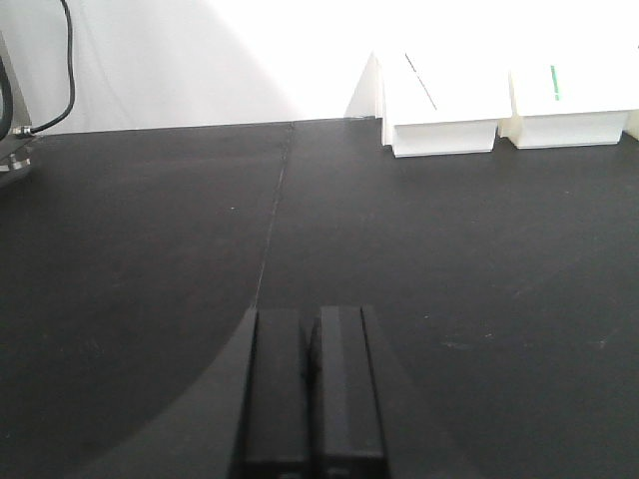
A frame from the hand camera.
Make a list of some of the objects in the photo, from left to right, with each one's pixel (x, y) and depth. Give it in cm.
1. white bin: [430, 106]; 69.3 cm
2. white bin: [584, 104]; 61.1 cm

